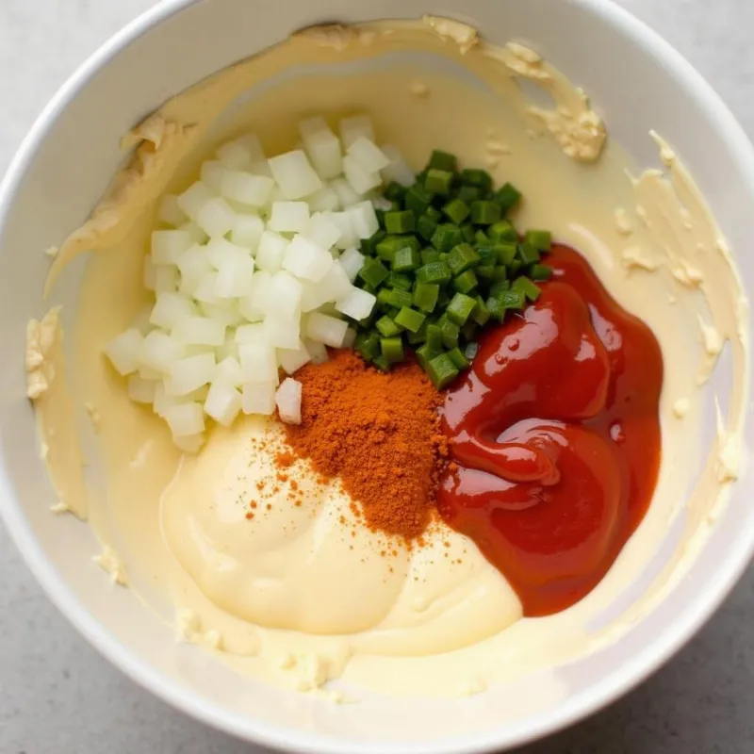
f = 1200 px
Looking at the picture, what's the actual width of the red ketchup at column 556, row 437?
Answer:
I'd put it at 4.3 centimeters.
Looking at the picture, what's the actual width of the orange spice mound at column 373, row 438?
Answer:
I'd put it at 3.8 centimeters.
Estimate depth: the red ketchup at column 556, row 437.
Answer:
The camera is 23.9 centimeters from the red ketchup at column 556, row 437.
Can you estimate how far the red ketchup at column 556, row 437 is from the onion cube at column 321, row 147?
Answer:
Around 7.5 centimeters.
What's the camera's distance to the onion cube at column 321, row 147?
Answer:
The depth is 24.4 centimeters.
